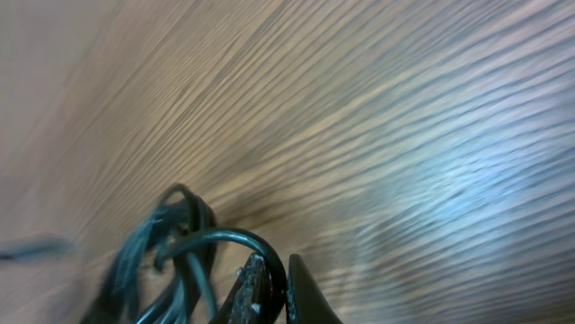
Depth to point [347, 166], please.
around 7.0 inches
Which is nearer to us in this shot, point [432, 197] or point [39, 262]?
point [432, 197]
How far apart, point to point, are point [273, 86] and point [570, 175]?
around 7.0 inches
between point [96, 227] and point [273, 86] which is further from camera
point [96, 227]
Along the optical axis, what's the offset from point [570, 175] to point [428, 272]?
around 1.0 inches
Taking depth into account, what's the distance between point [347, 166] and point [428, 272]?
around 2.8 inches
